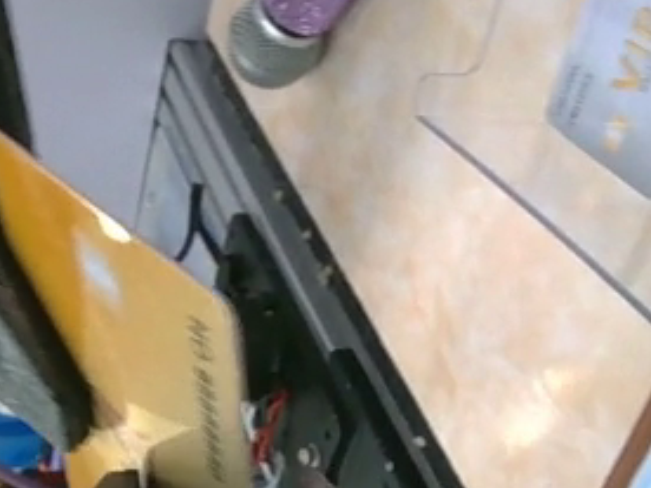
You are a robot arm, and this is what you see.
The distance from the surface at 229,477 to the surface at 126,470 is 2.7 centimeters.
The distance from the surface at 171,135 to the surface at 612,373 is 52.8 centimeters.
The distance from the surface at 435,29 to the surface at 338,335 is 16.6 centimeters.
The range from the camera to the surface at 555,27 is 39.2 centimeters.
